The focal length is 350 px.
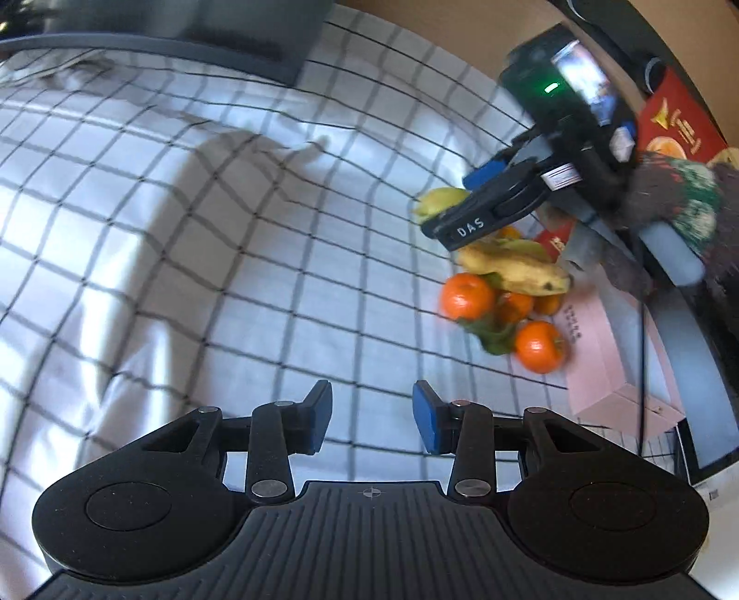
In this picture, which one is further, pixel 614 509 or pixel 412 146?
pixel 412 146

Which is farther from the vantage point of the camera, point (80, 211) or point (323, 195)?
point (323, 195)

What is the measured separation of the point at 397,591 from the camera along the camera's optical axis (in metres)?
0.037

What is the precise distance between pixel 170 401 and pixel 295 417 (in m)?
0.093

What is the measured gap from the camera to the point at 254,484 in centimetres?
6.1

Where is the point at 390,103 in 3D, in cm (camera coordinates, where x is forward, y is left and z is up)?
(32.3, -2.1, 21.4)

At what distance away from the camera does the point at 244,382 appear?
179mm

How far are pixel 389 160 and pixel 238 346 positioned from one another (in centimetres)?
24.1

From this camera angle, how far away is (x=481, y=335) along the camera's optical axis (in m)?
0.262

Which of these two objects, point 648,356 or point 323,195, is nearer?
point 323,195

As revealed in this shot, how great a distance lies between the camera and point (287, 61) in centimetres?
21.7

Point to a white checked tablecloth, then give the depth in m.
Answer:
(194,257), 0.198 m

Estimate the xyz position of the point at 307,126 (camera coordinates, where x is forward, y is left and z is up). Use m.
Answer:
(0.315, 0.064, 0.182)

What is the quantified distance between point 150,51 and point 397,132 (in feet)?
0.877

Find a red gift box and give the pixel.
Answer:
(679,125)

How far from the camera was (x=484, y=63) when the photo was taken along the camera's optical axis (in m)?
0.318

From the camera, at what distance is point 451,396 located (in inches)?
9.28

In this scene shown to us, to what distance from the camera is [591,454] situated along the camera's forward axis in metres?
0.063

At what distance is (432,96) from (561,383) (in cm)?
35.2
